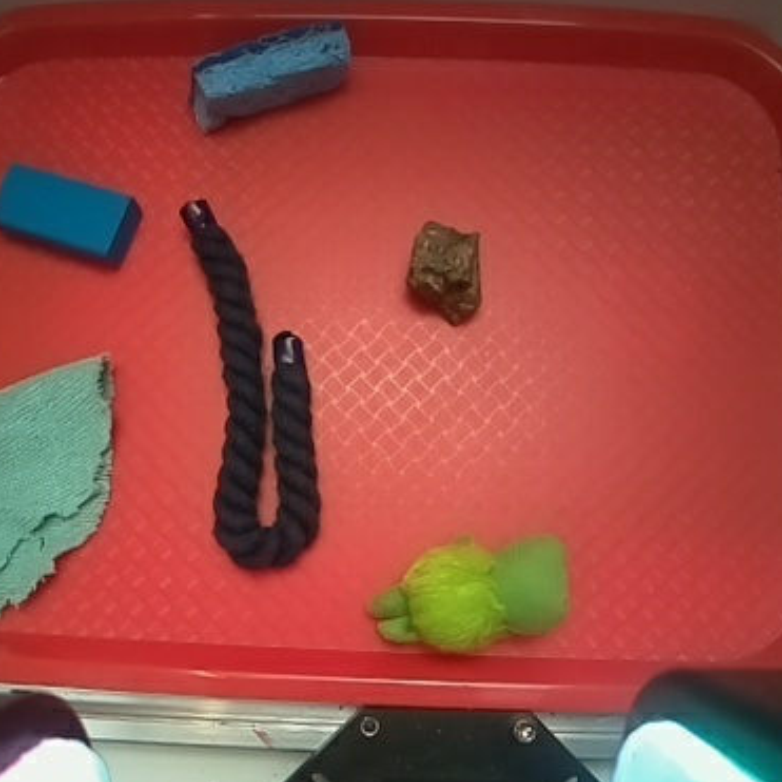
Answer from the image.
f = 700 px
1. If you spun the picture half a turn, which of the blue block at column 68, row 211 or the green-yellow plush toy would sit higher in the frame?
A. the green-yellow plush toy
B. the blue block
A
2. A person faces the camera. To push the green-yellow plush toy toward the blue block at column 68, row 211, which way should they slide it, their left or right?
A. right
B. left
A
3. Cutting the photo along a vertical line between the speckled blue sponge and the green-yellow plush toy, which half, left or right, would the speckled blue sponge end up in?
A. right
B. left
B
4. If a scanner bar swept this photo starting at its right side, which would it pass over sooner, the speckled blue sponge or the blue block at column 68, row 211?
A. the speckled blue sponge
B. the blue block
A
